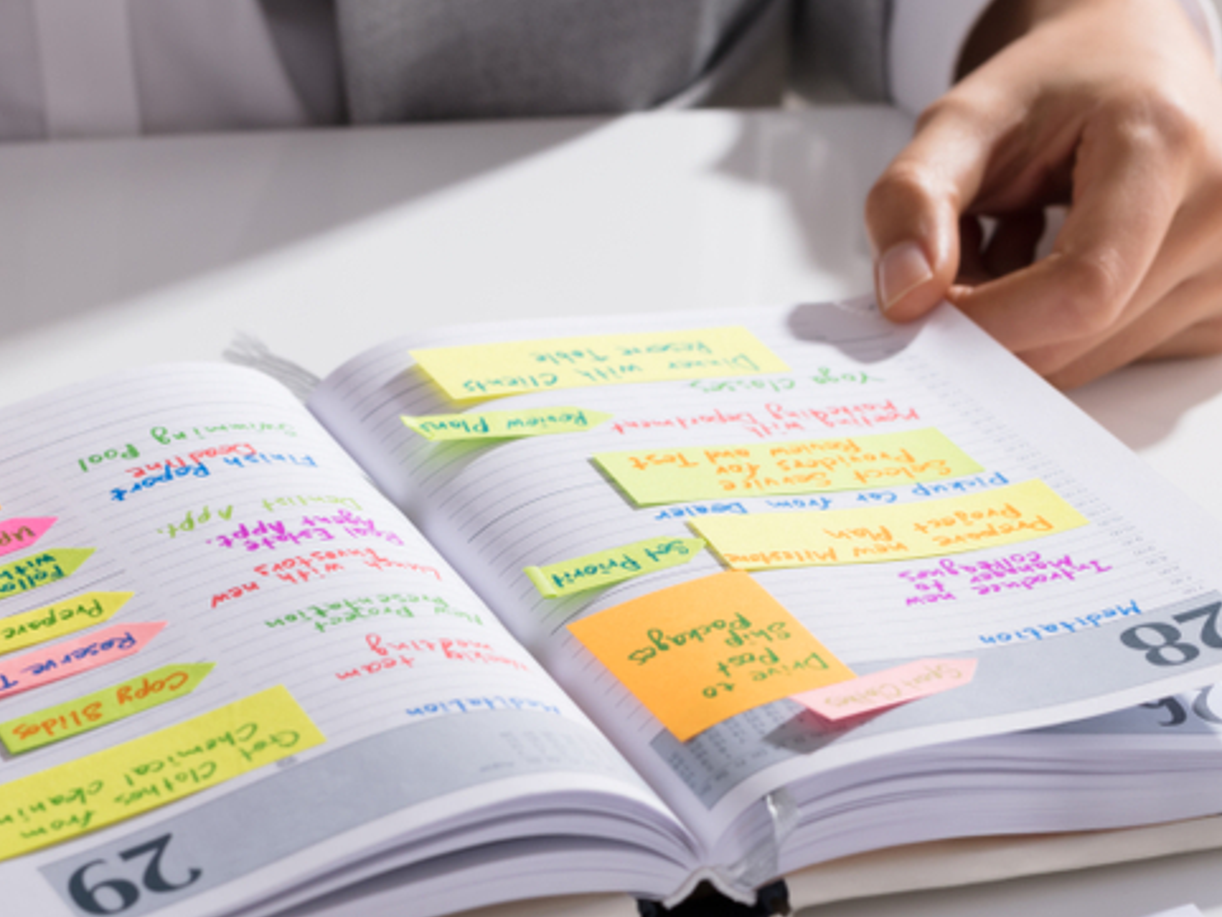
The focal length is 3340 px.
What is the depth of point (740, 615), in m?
0.612
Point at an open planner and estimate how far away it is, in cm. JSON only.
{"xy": [478, 674], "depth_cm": 58.9}
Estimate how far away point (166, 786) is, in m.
0.573
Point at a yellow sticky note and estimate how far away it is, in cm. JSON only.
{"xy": [110, 783], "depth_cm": 57.6}
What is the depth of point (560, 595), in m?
0.625
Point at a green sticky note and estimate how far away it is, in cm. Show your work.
Location: (100, 707)
Edges: (1, 742), (214, 664)
Apparent span = sqrt((214 - 1)**2 + (742 - 664)**2) = 227 px
Actual span ~ 4.1 cm
Depth = focal length * actual span / apparent span = 3340 * 4.1 / 227 = 60.3 cm
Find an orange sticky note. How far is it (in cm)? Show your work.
Location: (707, 651)
Edges: (572, 636), (852, 669)
Apparent span = sqrt((852 - 572)**2 + (669 - 636)**2) = 282 px
Actual span ~ 5.1 cm
Depth = focal length * actual span / apparent span = 3340 * 5.1 / 282 = 60.4 cm
